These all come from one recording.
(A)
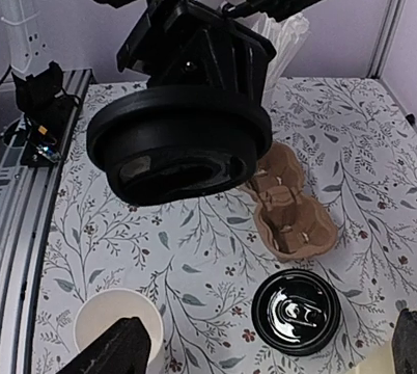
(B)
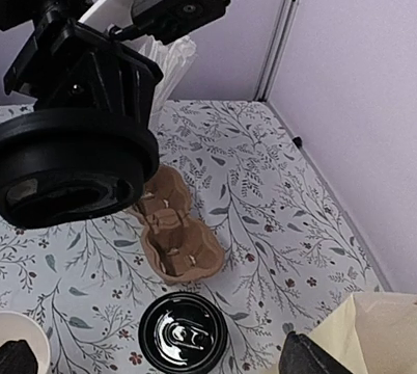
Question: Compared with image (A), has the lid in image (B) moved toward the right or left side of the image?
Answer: left

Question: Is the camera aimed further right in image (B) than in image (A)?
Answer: yes

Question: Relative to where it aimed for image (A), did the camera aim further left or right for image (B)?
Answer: right

